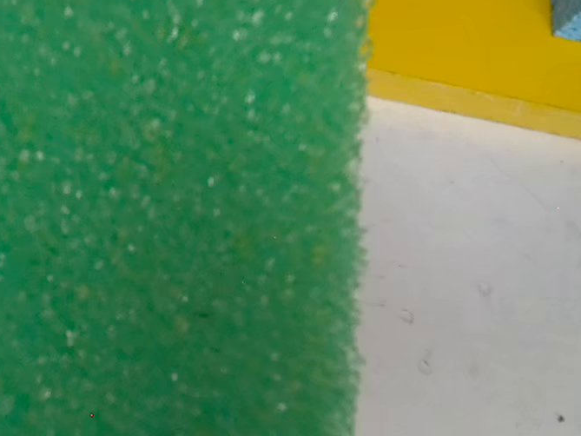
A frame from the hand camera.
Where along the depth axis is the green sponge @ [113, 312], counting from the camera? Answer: 2.7 inches
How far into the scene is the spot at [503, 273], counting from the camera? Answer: 8.4 inches
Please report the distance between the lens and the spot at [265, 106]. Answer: 3.0 inches
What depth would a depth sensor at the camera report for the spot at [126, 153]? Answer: 2.8 inches
